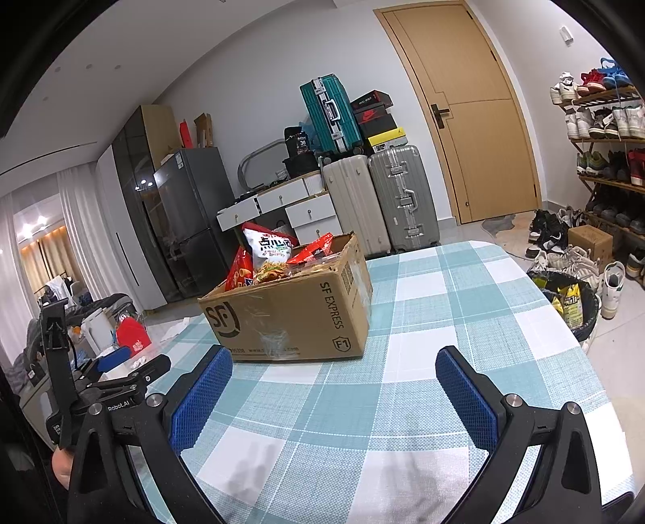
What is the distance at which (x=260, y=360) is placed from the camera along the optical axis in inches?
12.95

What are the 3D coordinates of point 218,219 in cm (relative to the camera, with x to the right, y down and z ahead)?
(-113.8, -60.4, 221.9)

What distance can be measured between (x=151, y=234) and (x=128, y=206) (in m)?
0.693

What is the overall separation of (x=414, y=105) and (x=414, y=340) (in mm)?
2729

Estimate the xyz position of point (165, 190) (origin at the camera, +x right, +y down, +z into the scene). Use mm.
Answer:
(-1923, -1032, 2225)

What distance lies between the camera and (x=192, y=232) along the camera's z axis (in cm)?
235.9

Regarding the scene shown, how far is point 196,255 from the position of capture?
2.480 m

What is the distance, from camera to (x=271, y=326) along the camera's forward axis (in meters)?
0.282

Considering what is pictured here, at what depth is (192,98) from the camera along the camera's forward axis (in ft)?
7.328

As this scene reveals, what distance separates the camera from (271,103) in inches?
86.10

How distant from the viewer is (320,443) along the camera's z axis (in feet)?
0.602

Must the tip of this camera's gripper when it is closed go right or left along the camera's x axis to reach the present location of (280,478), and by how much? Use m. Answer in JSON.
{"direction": "left", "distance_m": 0.045}

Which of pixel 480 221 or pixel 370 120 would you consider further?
pixel 480 221

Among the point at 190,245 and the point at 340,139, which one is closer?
the point at 340,139

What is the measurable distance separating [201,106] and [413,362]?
3.579 metres

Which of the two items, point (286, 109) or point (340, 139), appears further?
point (286, 109)

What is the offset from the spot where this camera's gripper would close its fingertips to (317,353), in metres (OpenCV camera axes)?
(-0.020, 0.050, 0.154)

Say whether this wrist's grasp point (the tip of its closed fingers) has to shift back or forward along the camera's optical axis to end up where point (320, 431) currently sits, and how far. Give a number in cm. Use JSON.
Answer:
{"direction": "forward", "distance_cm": 6.7}

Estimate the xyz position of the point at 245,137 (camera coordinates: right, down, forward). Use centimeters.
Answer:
(-101.9, -165.2, 238.9)

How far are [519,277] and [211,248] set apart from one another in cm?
263.7

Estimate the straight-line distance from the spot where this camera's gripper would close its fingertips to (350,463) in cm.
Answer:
11.3

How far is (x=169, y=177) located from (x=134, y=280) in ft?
6.201

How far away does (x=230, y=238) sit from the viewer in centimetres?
248.3

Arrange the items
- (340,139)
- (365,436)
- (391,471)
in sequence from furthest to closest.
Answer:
1. (340,139)
2. (365,436)
3. (391,471)

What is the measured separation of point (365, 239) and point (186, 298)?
250.0cm

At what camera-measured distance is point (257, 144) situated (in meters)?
2.408

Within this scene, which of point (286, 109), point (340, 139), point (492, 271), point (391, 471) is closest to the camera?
point (391, 471)
